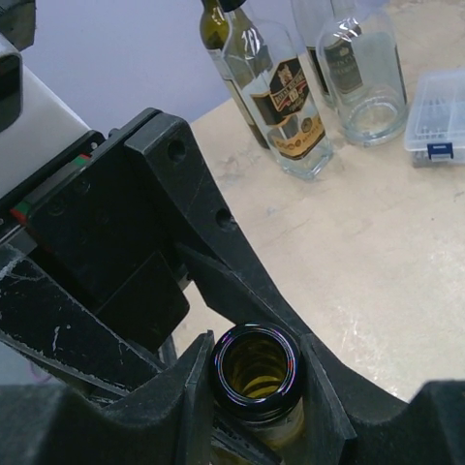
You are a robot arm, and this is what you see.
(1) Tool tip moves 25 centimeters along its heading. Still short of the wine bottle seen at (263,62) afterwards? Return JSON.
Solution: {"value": true}
